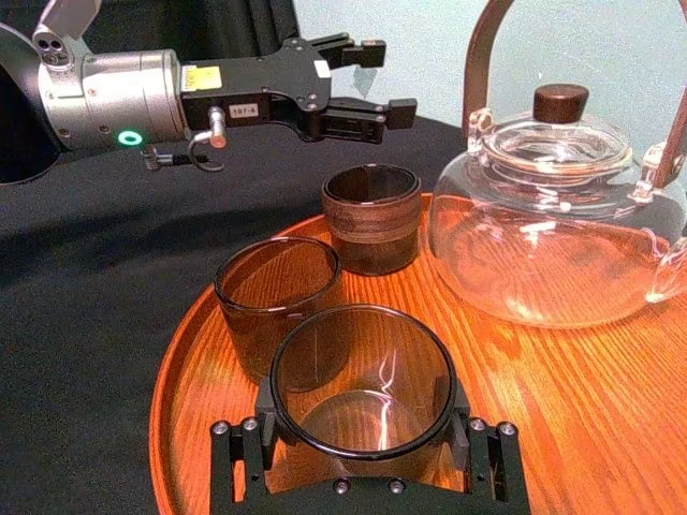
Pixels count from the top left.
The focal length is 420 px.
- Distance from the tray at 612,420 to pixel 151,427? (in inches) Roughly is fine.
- Looks like 8 inches.
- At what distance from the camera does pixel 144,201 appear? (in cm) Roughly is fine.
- About 48 centimetres from the camera.
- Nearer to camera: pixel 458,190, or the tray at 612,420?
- Closer: the tray at 612,420
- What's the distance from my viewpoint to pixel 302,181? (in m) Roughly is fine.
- Its depth is about 0.47 metres.
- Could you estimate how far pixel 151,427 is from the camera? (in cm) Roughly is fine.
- 19 centimetres, roughly.
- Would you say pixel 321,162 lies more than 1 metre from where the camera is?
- nope
